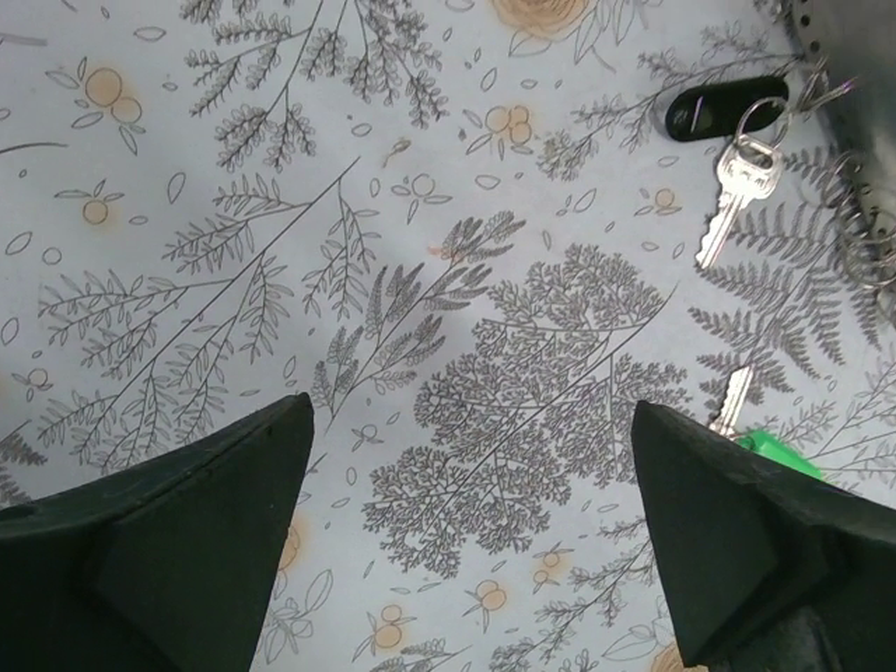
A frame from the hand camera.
What is the vector from the point where the gripper's fingertips close together to the glossy black oval tag? Camera axes: x right, y down, z forward. Unit: cm. -> (8.9, -10.6, 7.2)
Where does the plain silver key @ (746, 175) lie, in cm, relative to the point between the gripper's closed fingertips? Use camera axes x right, y down, z forward. -> (11.0, -8.5, 9.0)
